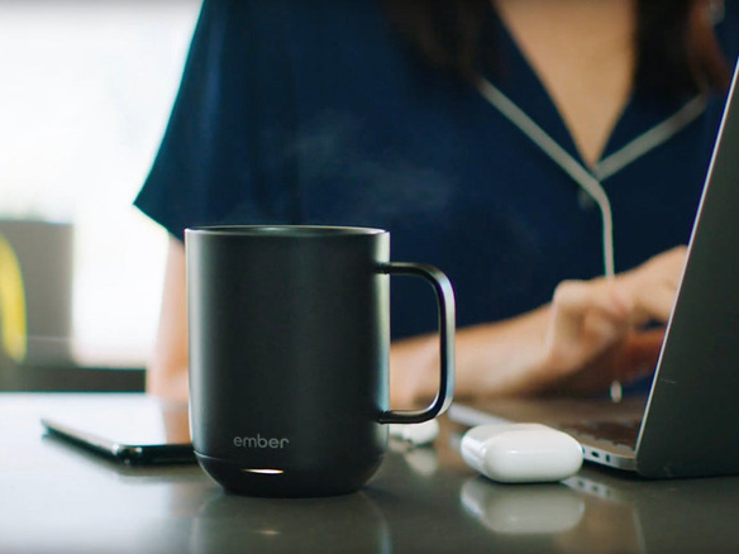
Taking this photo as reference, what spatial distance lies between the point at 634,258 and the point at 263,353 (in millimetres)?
1035

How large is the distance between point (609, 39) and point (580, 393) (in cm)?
55

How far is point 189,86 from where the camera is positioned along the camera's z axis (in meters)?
1.36

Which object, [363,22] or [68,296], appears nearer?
[363,22]

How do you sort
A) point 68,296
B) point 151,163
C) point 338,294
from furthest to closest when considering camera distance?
point 68,296 → point 151,163 → point 338,294

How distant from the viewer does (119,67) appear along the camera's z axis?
421cm

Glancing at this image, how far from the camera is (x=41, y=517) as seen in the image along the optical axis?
497mm

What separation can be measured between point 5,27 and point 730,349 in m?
4.09

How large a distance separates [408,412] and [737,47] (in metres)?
1.14

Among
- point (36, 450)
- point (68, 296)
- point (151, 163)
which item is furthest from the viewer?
point (68, 296)

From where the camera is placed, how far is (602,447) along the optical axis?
0.64m

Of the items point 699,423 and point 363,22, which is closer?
point 699,423

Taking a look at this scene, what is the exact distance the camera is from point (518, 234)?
1.42 metres

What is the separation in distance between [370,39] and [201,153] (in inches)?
11.1

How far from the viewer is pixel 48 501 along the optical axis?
531mm

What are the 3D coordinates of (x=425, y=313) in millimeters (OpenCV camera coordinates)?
(76, 48, 1422)

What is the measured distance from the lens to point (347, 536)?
0.47m

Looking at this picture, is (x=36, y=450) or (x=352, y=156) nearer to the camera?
(x=36, y=450)

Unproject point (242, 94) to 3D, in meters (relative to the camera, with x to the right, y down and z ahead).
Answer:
(-0.17, -0.24, 1.40)

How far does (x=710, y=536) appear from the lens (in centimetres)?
48

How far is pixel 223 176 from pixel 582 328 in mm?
555

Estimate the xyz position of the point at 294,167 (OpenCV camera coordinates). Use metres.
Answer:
(-0.10, -0.15, 1.42)

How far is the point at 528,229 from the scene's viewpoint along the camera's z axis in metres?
1.42
